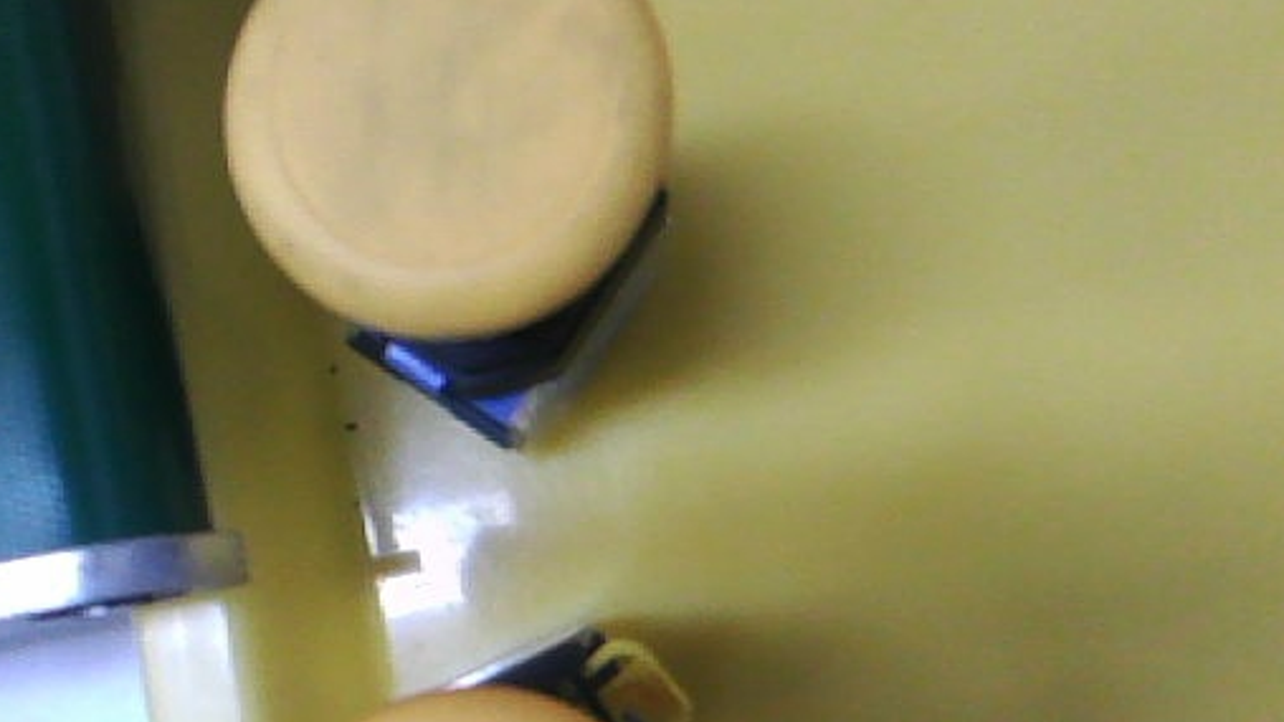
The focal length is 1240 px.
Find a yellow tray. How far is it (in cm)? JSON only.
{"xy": [933, 467], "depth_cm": 17.7}
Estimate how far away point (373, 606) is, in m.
0.183
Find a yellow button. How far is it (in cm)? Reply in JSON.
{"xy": [449, 120], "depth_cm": 10.7}
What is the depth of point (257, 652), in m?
0.157
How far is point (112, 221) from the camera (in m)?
0.122
